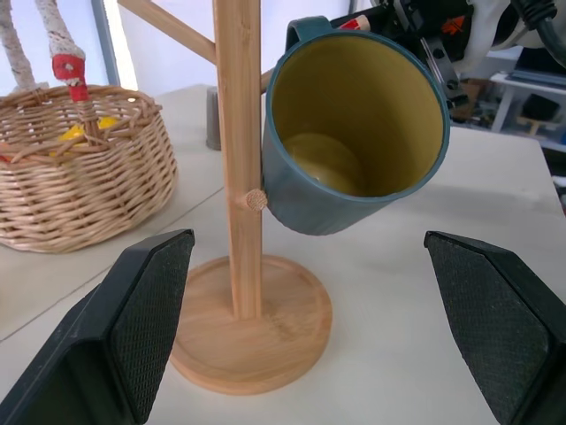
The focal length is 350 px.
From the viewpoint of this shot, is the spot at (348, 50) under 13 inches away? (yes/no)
yes
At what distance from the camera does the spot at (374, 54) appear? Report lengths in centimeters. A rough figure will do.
16 centimeters
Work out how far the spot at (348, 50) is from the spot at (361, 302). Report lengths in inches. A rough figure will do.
8 inches
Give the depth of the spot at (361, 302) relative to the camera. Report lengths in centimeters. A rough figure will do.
28 centimeters
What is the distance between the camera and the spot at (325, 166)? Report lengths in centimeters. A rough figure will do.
22 centimeters
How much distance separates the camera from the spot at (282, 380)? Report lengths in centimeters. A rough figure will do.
22 centimeters
